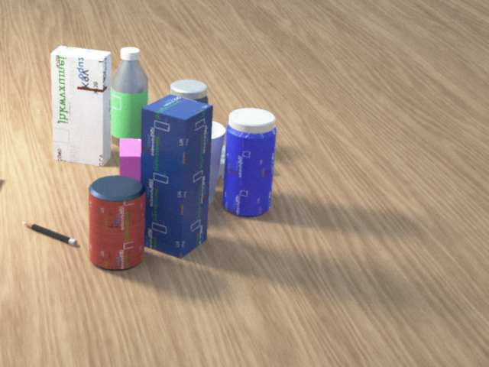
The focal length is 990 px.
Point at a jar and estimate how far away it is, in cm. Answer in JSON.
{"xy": [249, 162], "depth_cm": 144.2}
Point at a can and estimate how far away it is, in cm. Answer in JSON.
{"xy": [116, 222], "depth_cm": 128.8}
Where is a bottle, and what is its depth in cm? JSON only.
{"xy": [128, 97], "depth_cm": 165.6}
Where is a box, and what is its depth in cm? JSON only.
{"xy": [81, 105], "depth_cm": 158.1}
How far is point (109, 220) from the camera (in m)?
1.29
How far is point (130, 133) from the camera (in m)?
1.68
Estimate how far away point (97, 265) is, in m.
1.32
